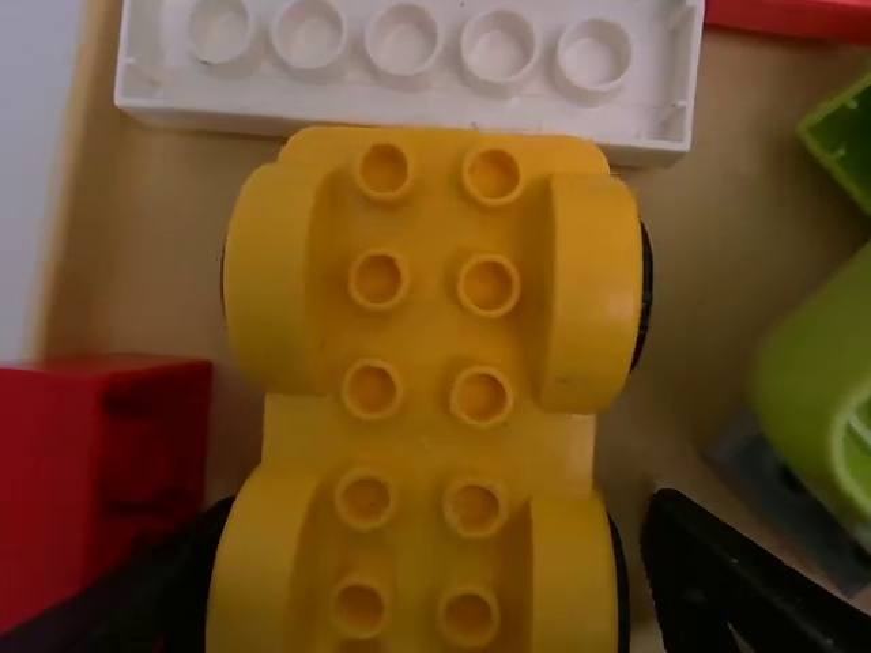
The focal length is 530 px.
Coming at the red block near x=104, y=434 from the side opposite the gripper: is that from the left or right in the image?
[1] right [2] left
=> [2]
If you sort the green block near x=836, y=132 and the red block near x=104, y=434 by negative x ascending, which is at index 0, the green block near x=836, y=132 or the red block near x=104, y=434?
[1] the green block [2] the red block
=> [1]
